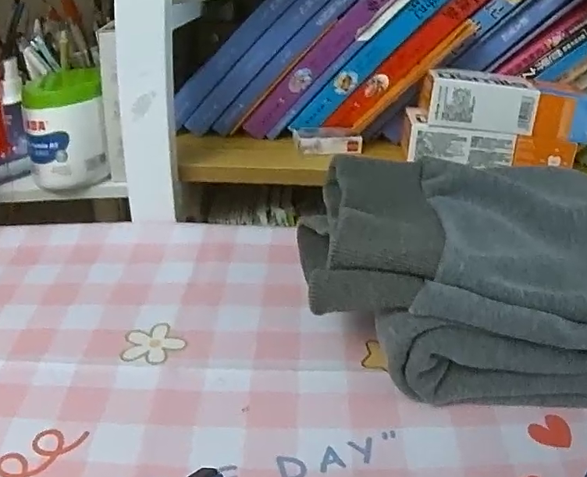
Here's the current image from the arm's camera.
Q1. Between pixel column 502, row 25 and pixel column 556, row 174, which is nearer the lens?
A1. Pixel column 556, row 174

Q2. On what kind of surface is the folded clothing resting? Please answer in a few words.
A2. A pink and white checked tablecloth

Q3. camera to pixel column 165, row 34 distance pls
A3. 39.8 centimetres

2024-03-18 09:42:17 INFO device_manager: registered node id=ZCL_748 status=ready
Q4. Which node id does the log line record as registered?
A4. The registered node id is ZCL_748.

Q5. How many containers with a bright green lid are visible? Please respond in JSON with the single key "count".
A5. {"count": 1}

Q6. Which object has the greater depth, pixel column 287, row 353 or the grey garment at column 514, row 293?
A6. Pixel column 287, row 353

Q7. Depth-wise, the bookshelf at column 483, row 28 or the pink checked tablecloth at column 15, row 340: which comes first?
A7. The pink checked tablecloth

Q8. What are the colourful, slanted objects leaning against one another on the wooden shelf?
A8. They are books.

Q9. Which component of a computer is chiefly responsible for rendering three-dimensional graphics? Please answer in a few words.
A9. The graphics processing unit (GPU)

